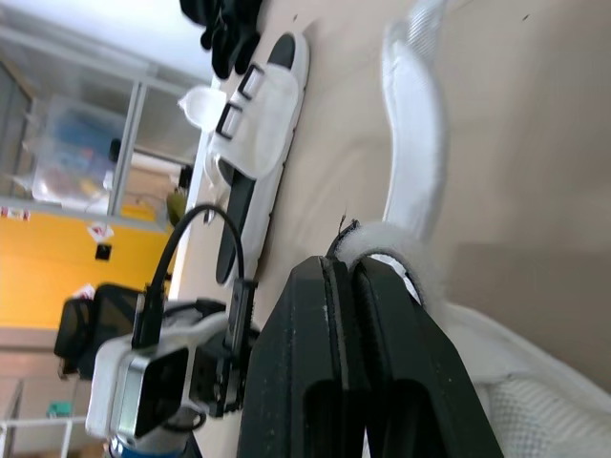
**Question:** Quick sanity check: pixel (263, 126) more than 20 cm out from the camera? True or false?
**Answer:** True

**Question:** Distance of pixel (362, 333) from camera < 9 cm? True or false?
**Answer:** True

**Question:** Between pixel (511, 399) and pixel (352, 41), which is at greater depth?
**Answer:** pixel (352, 41)

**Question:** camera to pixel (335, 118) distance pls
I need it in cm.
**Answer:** 29.8

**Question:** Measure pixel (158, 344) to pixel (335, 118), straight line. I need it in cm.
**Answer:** 20.7

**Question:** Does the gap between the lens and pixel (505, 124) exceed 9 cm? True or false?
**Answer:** True

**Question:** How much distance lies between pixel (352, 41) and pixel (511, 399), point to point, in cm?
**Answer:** 27.8

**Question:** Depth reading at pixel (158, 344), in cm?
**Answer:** 20.6

